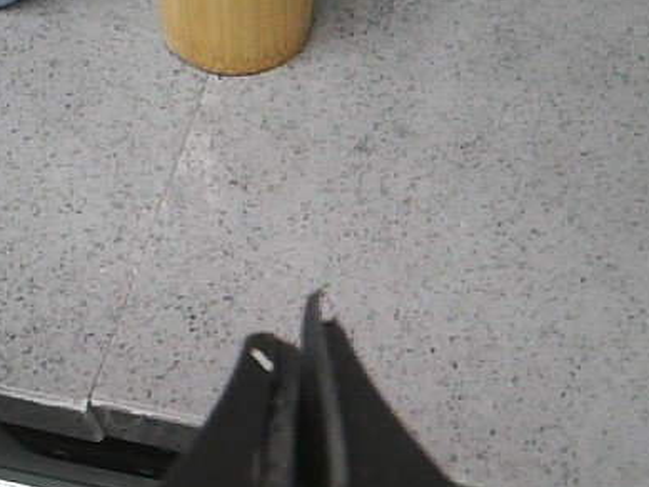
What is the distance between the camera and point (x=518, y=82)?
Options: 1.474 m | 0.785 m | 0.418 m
0.418 m
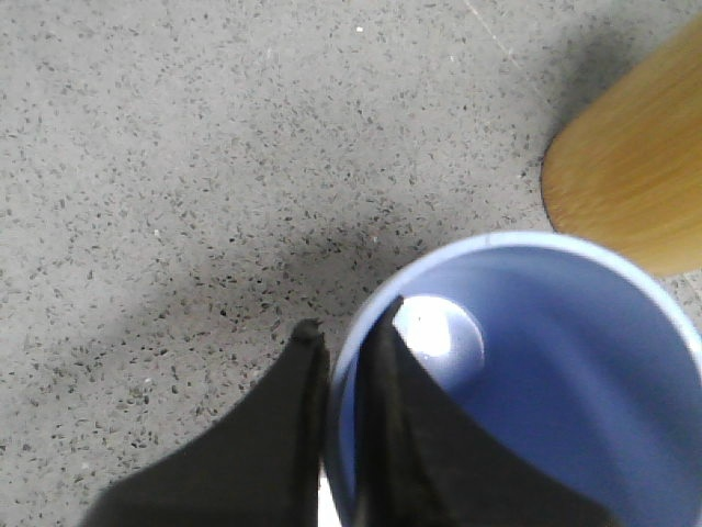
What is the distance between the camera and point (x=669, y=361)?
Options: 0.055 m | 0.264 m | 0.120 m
0.120 m
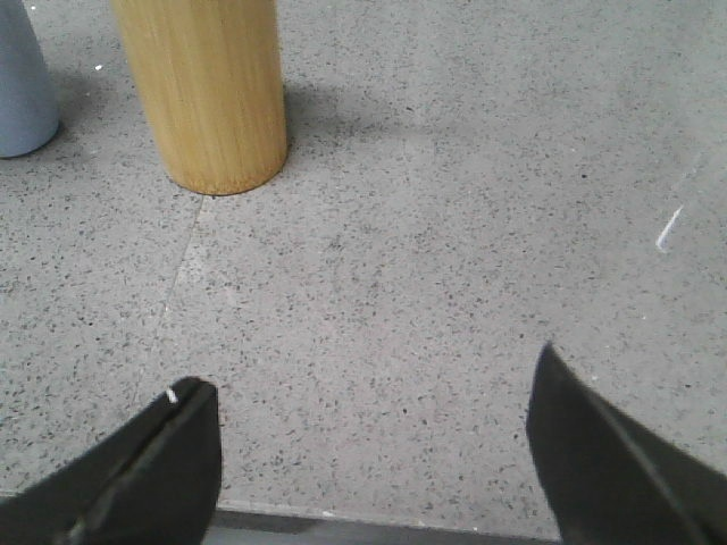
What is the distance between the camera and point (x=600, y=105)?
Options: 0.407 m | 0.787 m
0.407 m
